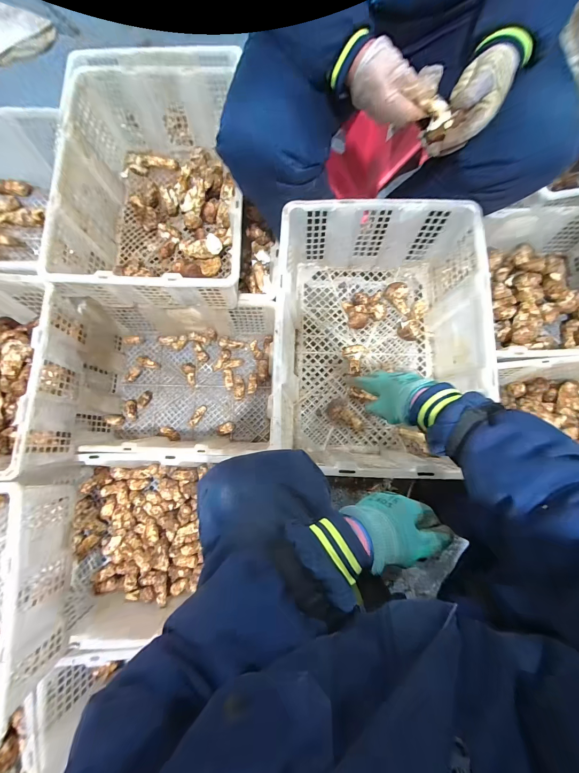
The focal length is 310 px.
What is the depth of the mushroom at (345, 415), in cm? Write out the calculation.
Opposite edges: (331, 399), (358, 432)
Real span ≈ 8.6 cm
Span in pixels = sqrt((358 - 331)^2 + (432 - 399)^2) = 43 px
Depth = focal length * real span / span in pixels = 310 * 8.6 / 43 = 62.0 cm
